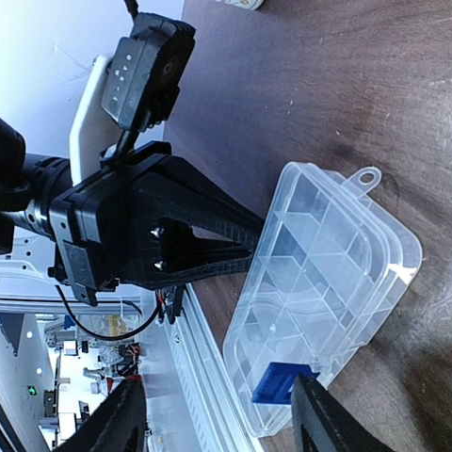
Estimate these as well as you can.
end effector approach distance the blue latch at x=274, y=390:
0.9 cm.
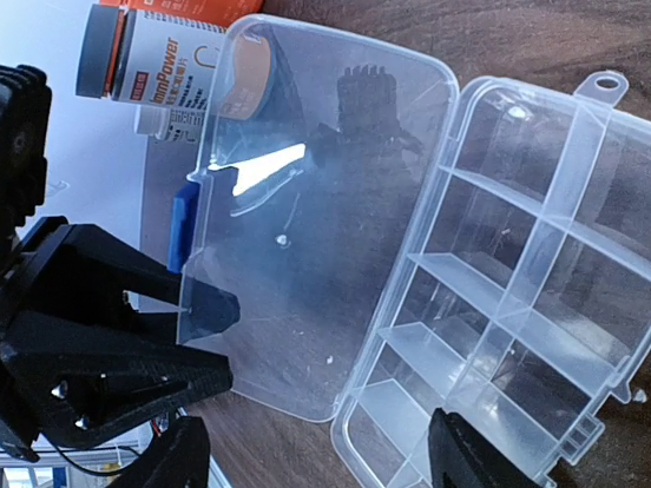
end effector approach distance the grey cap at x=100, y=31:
12.0 cm.
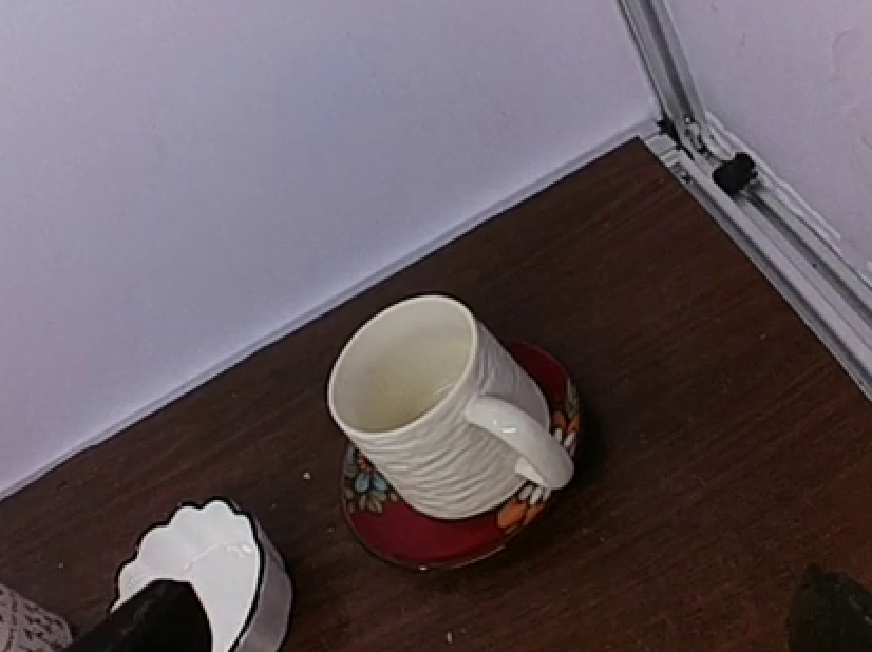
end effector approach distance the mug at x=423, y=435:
20.6 cm.
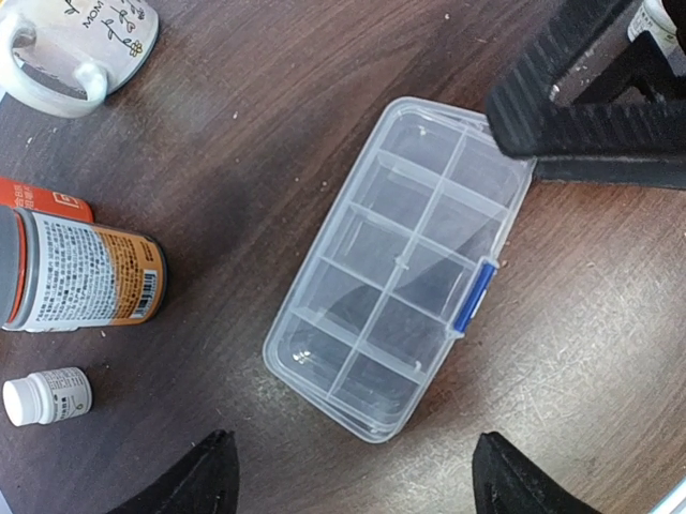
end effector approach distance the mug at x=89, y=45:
13.9 cm.
